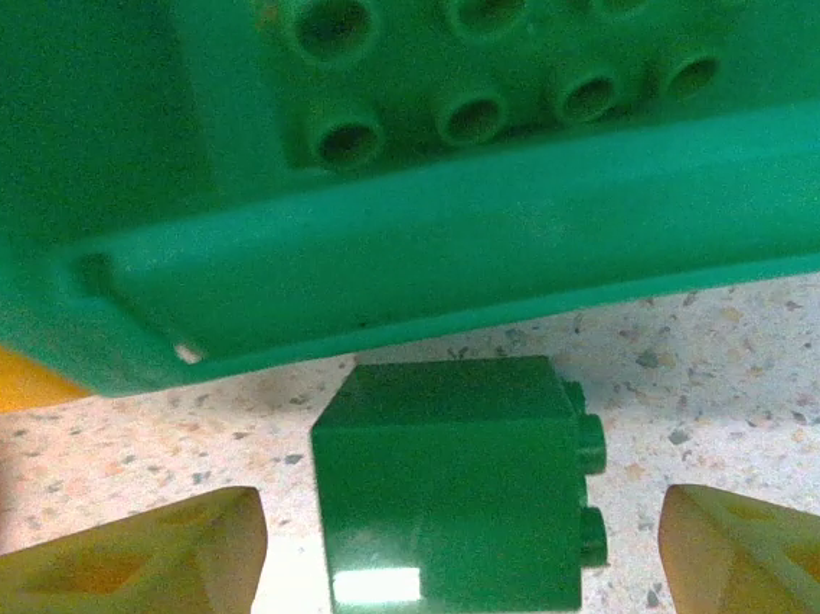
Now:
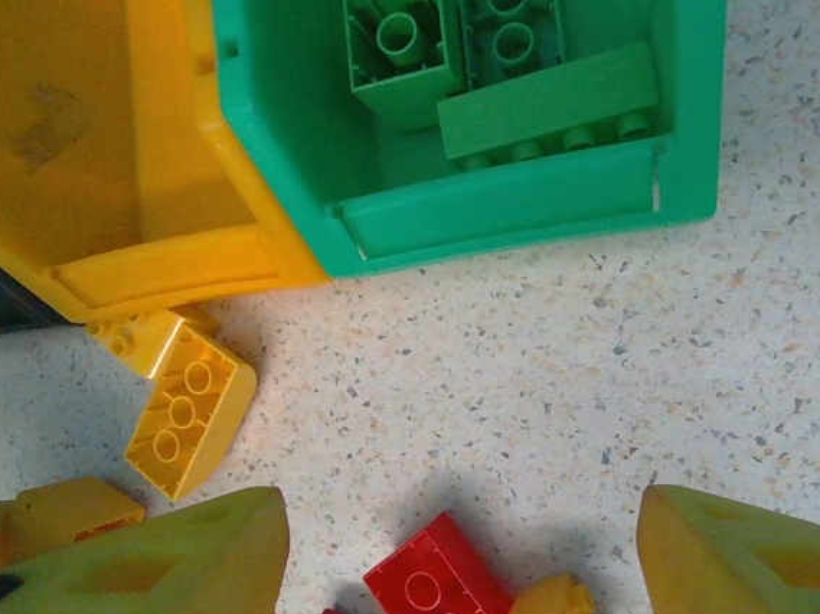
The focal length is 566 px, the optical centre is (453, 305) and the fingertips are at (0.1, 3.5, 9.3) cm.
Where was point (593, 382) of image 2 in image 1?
[634, 489]
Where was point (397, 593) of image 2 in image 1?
out of view
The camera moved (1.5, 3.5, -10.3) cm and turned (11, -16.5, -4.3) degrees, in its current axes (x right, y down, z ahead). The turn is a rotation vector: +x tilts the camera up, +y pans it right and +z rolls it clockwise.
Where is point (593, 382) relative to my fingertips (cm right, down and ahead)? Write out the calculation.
In image 1: (634, 489)
Lens distortion: small
Corrected for the turn = (634, 489) rotated by (-11, 16.5, 4.3) degrees = (845, 686)
Shift in y = 686 - 382 = 304 px
Pixels from centre = 686 - 305 = 381 px
Depth = (focal length * move down - pixels from centre * move ahead) / shift = (566 * 3.5 - 381 * (-10.3)) / 304 = (1981 - (-3924.3)) / 304 = 5905.3 / 304 = 19.4 cm
Right of the camera = (x - centre x) * depth / focal length = (593 - 453) * 19.4 / 566 = 4.8 cm
Down from the camera = (y - centre y) * depth / focal length = (382 - 305) * 19.4 / 566 = 2.6 cm
Offset = (right, down, depth) - fingertips = (4.8, 2.6, 19.4) - (0.1, 3.5, 9.3) = (4.7, -0.9, 10.1) cm
If I closed now, would that point be between the fingertips? no
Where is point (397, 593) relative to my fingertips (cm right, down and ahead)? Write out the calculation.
In image 1: out of view, so can't triangulate
Depth ≈ 19.1 cm
Right of the camera = (x - centre x) * depth / focal length = (397 - 453) * 19.1 / 566 = -1.9 cm
Down from the camera = (y - centre y) * depth / focal length = (593 - 305) * 19.1 / 566 = 9.7 cm
Offset = (right, down, depth) - fingertips = (-1.9, 9.7, 19.1) - (0.1, 3.5, 9.3) = (-2.0, 6.2, 9.8) cm
If I closed now, would that point be between the fingertips? no
